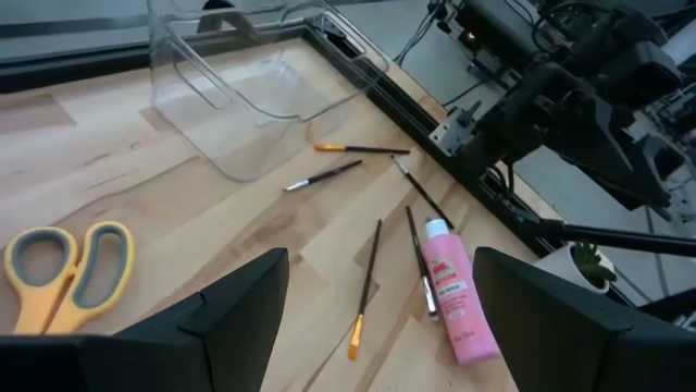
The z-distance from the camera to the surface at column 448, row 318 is 372 millimeters.
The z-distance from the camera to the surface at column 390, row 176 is 500 millimeters.
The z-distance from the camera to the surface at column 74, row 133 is 309 millimeters.
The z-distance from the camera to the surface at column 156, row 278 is 274 millimeters.
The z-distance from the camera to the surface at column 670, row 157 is 344 millimeters.
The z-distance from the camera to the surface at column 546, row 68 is 315 millimeters.
